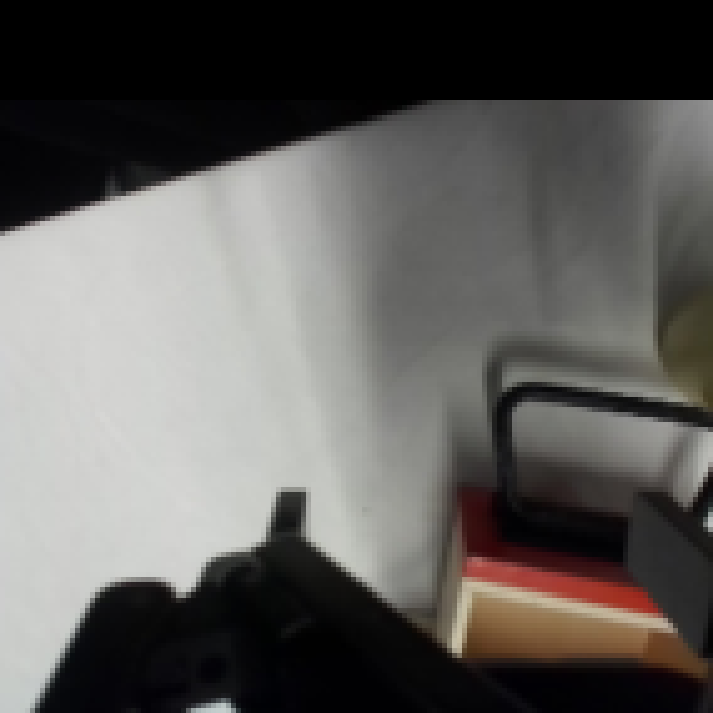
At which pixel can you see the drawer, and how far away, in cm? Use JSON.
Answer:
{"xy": [549, 595], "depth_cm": 24.6}

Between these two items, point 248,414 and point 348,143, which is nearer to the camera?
point 348,143

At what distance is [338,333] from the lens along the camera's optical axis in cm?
30.3

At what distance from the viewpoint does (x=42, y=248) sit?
12.38 inches

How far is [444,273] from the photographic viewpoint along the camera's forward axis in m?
0.291

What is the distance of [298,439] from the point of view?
12.44 inches

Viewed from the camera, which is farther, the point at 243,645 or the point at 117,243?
the point at 117,243

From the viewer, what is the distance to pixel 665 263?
279mm

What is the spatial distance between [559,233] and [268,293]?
0.138 meters

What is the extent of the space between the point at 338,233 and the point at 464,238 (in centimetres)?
5.8

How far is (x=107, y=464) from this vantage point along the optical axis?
0.334m

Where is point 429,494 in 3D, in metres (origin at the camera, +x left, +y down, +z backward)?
(-0.038, 0.073, -0.313)

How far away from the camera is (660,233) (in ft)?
0.907

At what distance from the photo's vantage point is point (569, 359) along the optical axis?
0.292 m

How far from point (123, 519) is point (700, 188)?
0.334 metres

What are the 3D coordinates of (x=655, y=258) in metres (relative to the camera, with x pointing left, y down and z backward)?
(-0.133, -0.043, -0.279)

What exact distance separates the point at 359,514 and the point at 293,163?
17.9 centimetres
